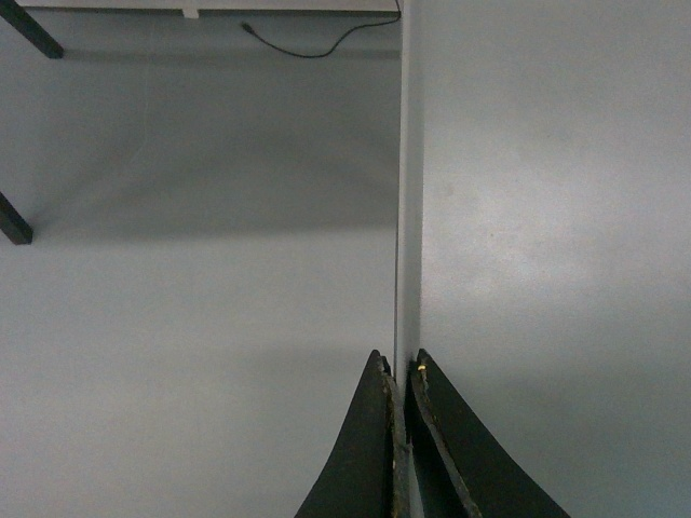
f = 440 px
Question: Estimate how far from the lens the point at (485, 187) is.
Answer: Roughly 118mm.

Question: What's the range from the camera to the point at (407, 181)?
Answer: Close to 121mm.

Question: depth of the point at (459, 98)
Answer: I'd estimate 123mm.

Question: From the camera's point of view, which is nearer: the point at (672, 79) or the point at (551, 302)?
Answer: The point at (551, 302), by the look of it.

